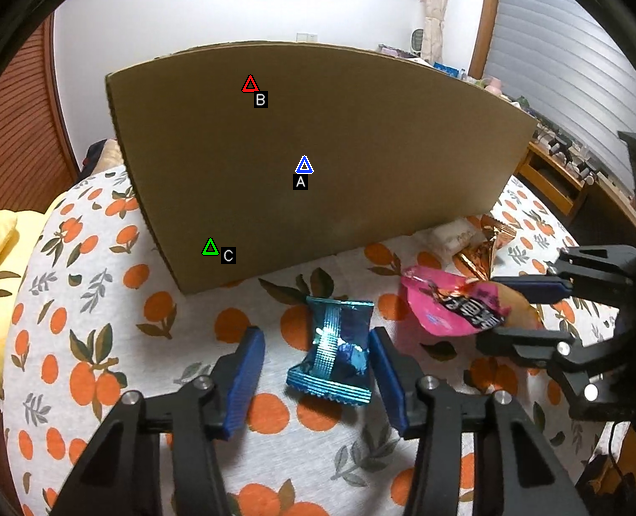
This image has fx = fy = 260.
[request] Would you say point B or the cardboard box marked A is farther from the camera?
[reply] the cardboard box marked A
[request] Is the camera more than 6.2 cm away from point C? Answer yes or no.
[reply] yes
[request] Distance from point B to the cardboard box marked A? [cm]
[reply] ~4.3 cm
